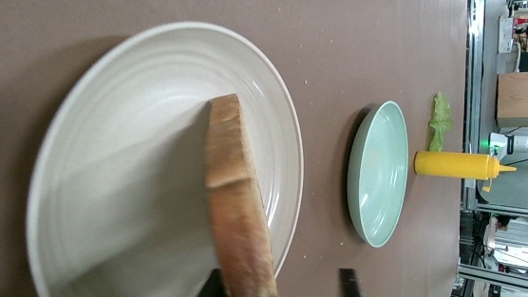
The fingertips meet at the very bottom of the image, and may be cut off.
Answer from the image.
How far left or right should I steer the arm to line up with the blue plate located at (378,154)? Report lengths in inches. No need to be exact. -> It's 4 in to the right.
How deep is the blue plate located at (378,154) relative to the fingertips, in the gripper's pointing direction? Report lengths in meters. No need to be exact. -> Approx. 0.36 m.
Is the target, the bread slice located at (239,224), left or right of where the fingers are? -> It's left for the bread slice located at (239,224).
